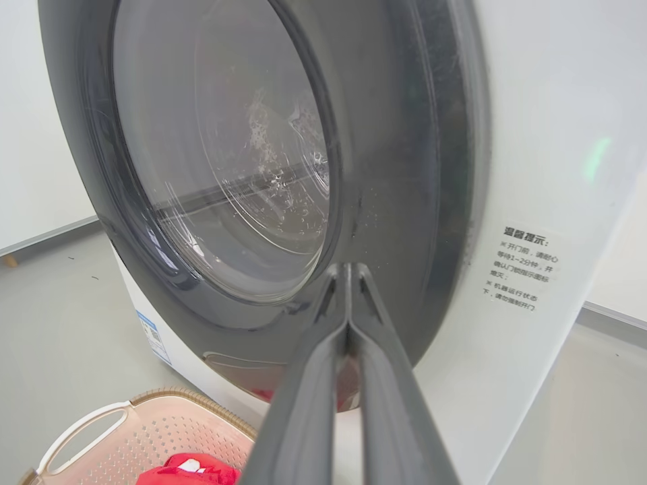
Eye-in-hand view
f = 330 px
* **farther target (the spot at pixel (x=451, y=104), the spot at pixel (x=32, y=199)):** the spot at pixel (x=32, y=199)
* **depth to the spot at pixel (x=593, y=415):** 60.1 cm
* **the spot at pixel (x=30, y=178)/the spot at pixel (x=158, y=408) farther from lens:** the spot at pixel (x=30, y=178)
